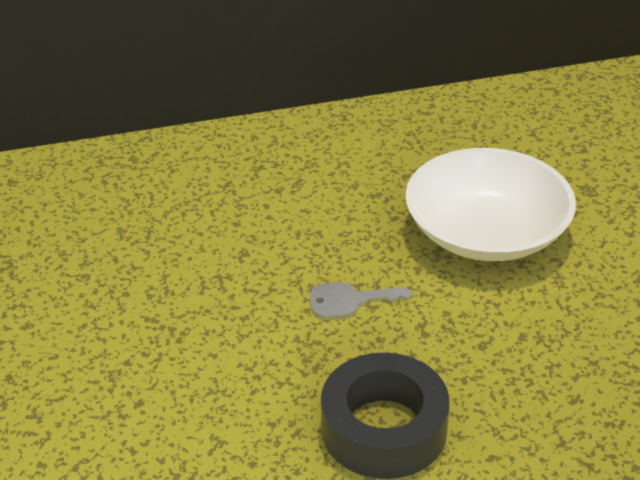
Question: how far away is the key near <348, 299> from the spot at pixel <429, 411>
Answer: Best guess: 9.2 cm.

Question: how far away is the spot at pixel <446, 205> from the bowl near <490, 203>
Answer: Best guess: 2.3 cm.

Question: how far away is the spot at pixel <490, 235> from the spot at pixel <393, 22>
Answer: Best guess: 15.0 cm.

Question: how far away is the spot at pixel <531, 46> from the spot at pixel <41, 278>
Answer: Best guess: 32.1 cm.

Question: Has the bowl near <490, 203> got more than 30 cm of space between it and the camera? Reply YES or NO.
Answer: YES

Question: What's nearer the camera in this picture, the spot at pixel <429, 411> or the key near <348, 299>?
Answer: That's the spot at pixel <429, 411>.

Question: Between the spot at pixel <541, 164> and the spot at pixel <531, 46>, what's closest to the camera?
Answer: the spot at pixel <541, 164>

